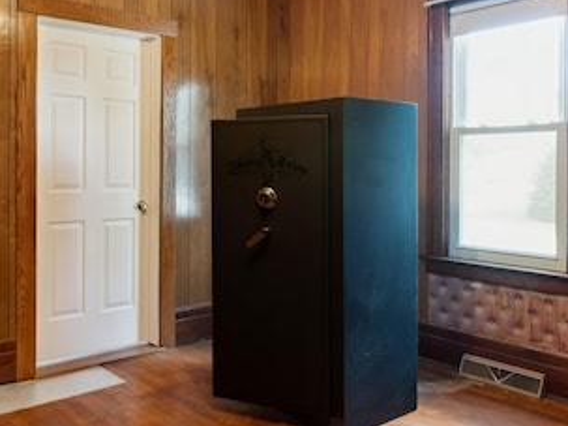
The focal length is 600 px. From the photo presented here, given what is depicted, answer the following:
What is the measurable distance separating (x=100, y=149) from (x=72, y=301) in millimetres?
968

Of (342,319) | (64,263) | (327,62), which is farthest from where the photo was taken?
(327,62)

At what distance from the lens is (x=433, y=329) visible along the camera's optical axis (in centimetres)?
376

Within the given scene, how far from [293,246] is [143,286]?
5.40 feet

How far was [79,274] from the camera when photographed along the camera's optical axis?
146 inches

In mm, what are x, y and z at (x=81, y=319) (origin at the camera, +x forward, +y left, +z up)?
(3725, 1280, -671)

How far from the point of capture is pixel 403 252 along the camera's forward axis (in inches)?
116

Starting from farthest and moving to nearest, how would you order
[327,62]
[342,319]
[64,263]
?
[327,62] > [64,263] > [342,319]

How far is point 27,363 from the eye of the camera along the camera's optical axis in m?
3.32

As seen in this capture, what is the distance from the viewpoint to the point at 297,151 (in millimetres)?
2684

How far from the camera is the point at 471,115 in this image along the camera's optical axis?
361 cm

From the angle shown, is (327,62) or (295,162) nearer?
(295,162)

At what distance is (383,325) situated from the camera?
9.30 feet

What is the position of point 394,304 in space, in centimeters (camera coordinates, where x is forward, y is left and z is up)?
(290, -51, -43)

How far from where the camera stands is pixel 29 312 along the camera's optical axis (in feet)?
10.9

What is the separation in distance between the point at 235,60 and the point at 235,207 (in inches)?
70.7

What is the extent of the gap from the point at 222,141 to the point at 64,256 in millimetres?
1437

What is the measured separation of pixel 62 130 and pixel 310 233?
179 cm

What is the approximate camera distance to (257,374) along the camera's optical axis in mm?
2867

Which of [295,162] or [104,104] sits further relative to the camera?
[104,104]

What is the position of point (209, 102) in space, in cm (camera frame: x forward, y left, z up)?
(416, 53, 77)

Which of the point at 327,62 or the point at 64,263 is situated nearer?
the point at 64,263

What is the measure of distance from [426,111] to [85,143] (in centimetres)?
211
